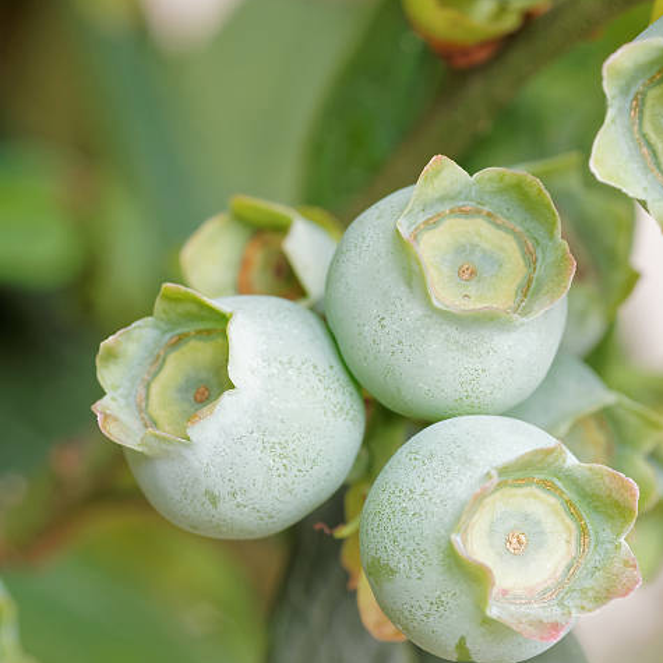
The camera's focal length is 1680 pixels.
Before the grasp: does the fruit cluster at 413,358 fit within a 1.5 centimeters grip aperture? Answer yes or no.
No
